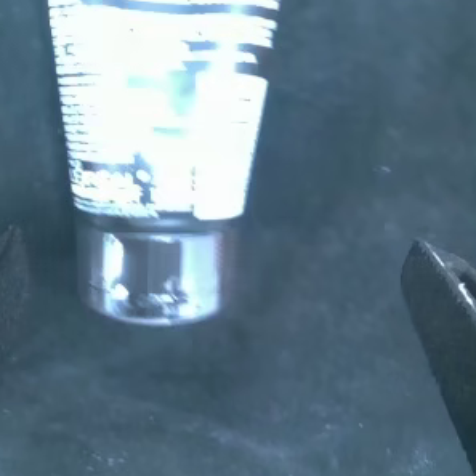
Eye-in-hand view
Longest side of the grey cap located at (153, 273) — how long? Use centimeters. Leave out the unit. 4.3
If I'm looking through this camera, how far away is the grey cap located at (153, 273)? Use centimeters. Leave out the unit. 14.2
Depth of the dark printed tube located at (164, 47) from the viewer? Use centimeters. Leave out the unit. 13.0
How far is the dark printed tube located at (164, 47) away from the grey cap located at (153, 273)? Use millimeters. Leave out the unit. 58
